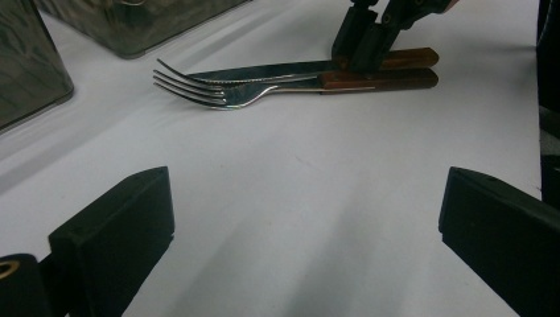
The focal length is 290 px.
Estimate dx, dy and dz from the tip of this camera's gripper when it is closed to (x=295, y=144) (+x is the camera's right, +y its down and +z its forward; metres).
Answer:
(-0.001, -0.016, 0.054)

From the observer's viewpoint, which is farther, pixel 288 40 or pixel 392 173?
pixel 288 40

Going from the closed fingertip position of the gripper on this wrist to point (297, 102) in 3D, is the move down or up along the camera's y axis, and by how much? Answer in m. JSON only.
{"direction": "up", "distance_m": 0.045}

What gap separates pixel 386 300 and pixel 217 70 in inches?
6.49

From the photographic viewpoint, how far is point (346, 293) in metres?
0.12

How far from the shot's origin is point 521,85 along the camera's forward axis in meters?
0.25

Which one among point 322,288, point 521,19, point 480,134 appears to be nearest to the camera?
point 322,288

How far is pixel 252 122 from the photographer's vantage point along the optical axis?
17.3 centimetres

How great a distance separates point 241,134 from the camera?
0.17m

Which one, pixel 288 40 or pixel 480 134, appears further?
pixel 288 40

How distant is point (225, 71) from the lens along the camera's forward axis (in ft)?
0.63

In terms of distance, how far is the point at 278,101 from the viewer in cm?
18.8

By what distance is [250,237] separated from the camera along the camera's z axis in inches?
5.11

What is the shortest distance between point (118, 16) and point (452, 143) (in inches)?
8.82

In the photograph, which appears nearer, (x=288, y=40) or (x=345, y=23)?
(x=345, y=23)

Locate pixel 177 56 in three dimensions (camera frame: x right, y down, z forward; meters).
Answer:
(-0.072, -0.072, 0.200)

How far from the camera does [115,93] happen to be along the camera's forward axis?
16.9cm

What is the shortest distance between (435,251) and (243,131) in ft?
0.39

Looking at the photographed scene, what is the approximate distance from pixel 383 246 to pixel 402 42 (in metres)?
0.21

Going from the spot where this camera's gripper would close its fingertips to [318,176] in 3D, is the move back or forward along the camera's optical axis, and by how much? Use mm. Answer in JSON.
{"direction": "forward", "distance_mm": 43}

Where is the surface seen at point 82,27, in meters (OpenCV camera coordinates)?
(-0.131, -0.087, 0.189)

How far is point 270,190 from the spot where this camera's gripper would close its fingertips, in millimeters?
37

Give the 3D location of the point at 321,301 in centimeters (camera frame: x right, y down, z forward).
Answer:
(1.7, 5.9, 11.8)

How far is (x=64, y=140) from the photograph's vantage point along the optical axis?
0.473 ft

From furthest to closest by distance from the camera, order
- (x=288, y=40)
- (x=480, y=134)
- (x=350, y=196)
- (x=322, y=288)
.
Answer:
1. (x=288, y=40)
2. (x=480, y=134)
3. (x=350, y=196)
4. (x=322, y=288)

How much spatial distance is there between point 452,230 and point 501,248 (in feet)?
0.04

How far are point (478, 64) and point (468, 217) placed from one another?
0.849 ft
